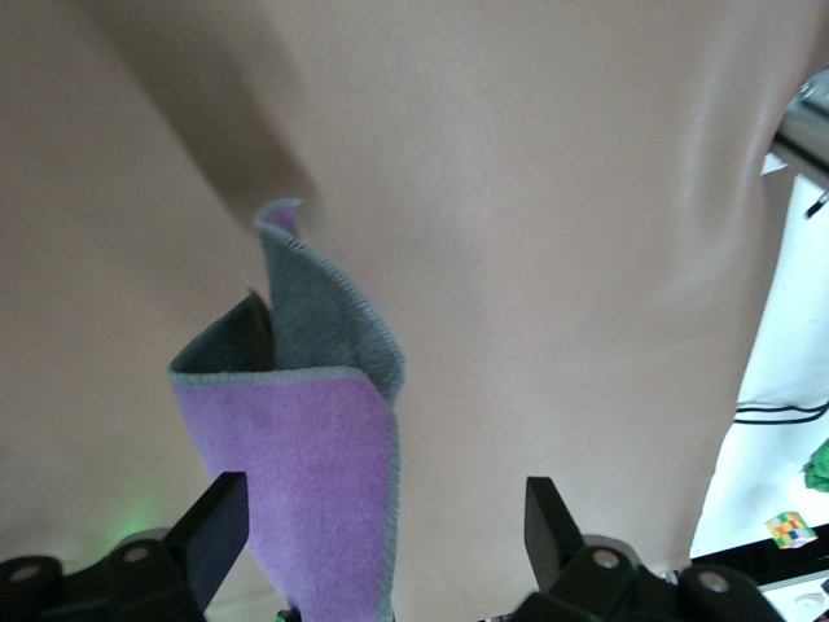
- TCP correction for the towel at (289, 388): Left 0.04 meters and up 0.03 meters
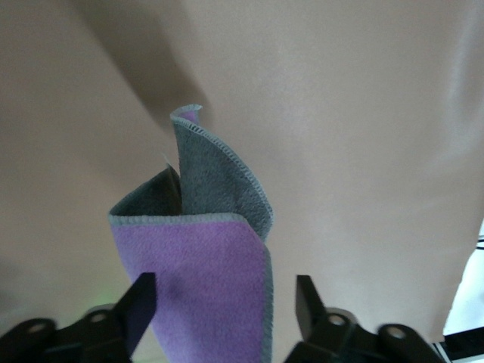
- TCP correction for the towel at (193, 228): Left 0.02 meters and up 0.04 meters
